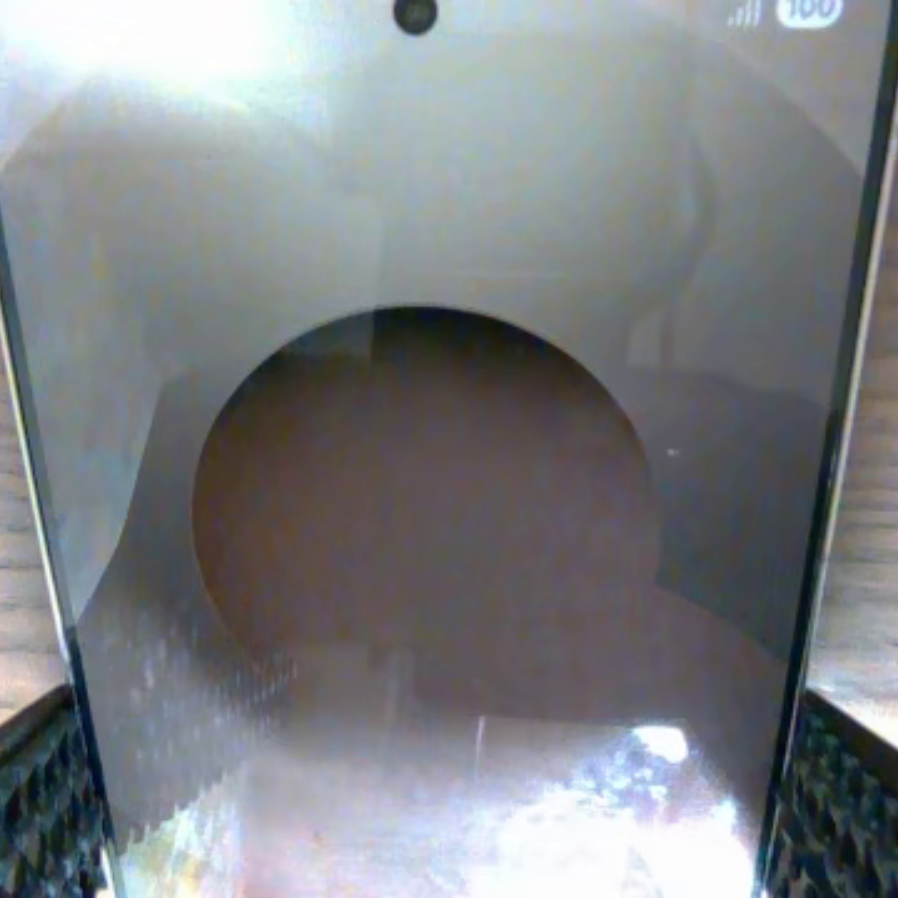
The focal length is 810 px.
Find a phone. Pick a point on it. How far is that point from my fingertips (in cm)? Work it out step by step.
Where the fingertips would meet: at (444, 738), depth: about 9.5 cm
Phone: at (432, 250), depth: about 7.5 cm
Ahead = object depth - fingertip depth = 7.5 - 9.5 = -2.0 cm
Right of the fingertips: about -0.1 cm
Down from the fingertips: about -5.2 cm
Distance = sqrt(ahead^2 + right^2 + down^2) = sqrt((-2.0)^2 + (-0.1)^2 + (-5.2)^2) = 5.6 cm
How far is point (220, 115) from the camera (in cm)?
7.1
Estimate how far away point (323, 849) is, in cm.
10.1
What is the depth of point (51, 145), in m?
0.072
